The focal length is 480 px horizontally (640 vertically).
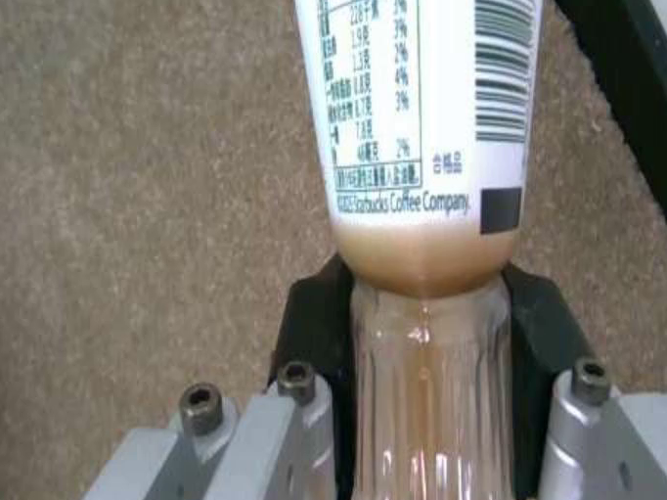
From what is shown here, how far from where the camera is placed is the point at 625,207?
0.267 m

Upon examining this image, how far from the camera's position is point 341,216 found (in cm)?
10.5

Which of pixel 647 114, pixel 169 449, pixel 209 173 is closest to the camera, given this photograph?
pixel 169 449

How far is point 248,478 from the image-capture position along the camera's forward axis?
2.66 inches

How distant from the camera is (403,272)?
0.100m

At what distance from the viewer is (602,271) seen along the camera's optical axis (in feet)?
0.881

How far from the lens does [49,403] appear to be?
0.312 metres

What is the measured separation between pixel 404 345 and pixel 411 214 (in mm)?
23

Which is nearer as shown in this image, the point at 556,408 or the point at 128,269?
the point at 556,408

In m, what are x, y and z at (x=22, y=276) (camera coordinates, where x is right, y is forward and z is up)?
(-0.196, 0.316, -0.013)

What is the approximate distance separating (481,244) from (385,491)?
0.046 meters

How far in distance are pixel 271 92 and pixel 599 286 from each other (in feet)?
0.703

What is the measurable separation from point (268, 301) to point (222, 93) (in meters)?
0.100

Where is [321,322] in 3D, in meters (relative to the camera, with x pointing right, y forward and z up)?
(-0.003, 0.103, -0.012)

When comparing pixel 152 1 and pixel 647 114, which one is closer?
pixel 647 114

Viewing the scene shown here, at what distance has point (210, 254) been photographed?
0.301 m

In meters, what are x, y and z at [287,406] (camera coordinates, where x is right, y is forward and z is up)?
(-0.008, 0.080, -0.020)

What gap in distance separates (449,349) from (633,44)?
19.6 cm

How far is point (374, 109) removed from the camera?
9.4 cm

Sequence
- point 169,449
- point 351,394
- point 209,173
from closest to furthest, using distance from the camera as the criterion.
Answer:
point 169,449 → point 351,394 → point 209,173

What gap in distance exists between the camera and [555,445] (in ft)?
0.286

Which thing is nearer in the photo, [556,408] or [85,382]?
[556,408]
